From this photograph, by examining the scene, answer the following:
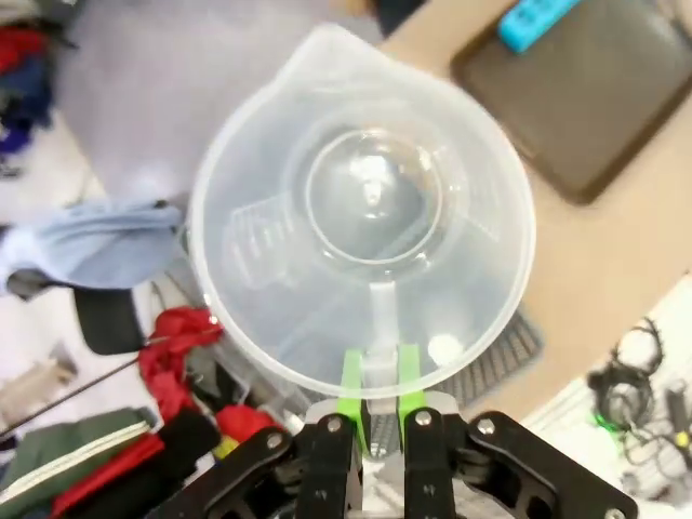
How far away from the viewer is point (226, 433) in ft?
5.20

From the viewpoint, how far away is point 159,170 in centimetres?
173.4

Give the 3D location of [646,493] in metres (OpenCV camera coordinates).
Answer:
(0.759, 0.585, 0.670)

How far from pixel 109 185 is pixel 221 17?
3.489 ft

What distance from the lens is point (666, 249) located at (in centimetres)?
47.9

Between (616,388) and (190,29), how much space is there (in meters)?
2.13

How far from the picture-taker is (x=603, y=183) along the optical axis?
470mm

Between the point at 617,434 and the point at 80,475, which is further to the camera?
the point at 80,475

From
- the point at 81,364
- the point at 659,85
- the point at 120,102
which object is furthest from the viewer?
the point at 81,364

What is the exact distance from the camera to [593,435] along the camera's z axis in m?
0.65

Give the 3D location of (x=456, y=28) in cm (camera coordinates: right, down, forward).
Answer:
(15.9, -35.2, 49.7)

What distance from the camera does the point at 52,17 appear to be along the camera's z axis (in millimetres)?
1602

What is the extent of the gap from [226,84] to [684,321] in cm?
183.2

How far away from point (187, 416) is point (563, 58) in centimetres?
168.5

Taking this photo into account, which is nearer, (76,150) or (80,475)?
(80,475)

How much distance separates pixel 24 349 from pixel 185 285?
2.13 metres

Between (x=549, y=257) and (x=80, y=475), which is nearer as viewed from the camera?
(x=549, y=257)

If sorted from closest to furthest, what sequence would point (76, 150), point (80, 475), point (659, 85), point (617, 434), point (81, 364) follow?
point (659, 85), point (617, 434), point (80, 475), point (76, 150), point (81, 364)

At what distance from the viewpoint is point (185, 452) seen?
4.197 ft

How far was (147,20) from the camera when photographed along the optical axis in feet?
5.31

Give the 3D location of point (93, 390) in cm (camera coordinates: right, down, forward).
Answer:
(-169.2, 82.7, 211.5)

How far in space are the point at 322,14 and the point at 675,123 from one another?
1424mm

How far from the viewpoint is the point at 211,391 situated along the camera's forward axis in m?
1.64
